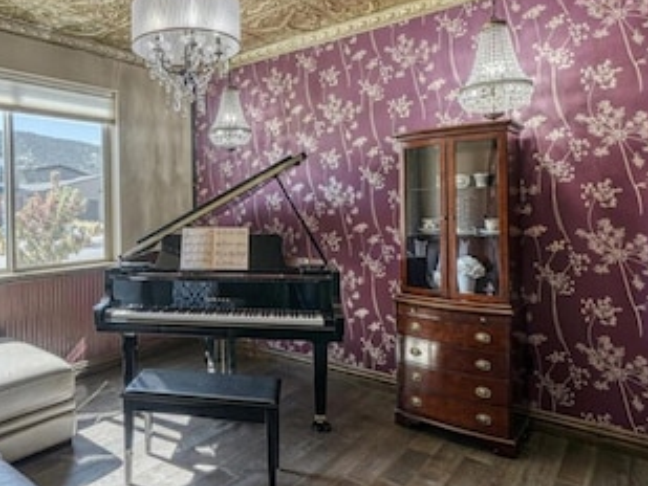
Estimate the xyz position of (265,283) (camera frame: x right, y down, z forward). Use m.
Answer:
(-0.40, 0.25, 3.05)

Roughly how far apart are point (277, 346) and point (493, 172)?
7.44 feet

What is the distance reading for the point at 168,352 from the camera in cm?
425

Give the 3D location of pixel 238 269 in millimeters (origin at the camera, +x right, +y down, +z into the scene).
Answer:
(-582, 163, 3114)

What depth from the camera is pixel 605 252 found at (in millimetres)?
3240

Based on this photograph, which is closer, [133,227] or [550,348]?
[550,348]

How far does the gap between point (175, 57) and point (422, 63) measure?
2084 millimetres

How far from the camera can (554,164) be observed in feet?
10.8

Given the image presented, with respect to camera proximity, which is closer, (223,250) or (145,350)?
(223,250)

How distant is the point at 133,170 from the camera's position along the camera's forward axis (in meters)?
4.05

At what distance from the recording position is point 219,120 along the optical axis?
363cm

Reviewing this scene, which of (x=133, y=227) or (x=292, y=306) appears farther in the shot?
(x=133, y=227)

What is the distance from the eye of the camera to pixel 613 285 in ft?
10.6

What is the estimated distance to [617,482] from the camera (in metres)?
2.91

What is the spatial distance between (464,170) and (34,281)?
10.0ft

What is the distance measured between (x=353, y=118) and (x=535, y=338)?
188 cm

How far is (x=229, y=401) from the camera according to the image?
92.0 inches

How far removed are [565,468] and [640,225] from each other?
1.33 m

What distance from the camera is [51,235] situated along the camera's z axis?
3522mm

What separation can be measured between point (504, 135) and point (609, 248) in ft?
2.78

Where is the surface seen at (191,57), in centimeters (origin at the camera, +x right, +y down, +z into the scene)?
(-60, -83, 207)
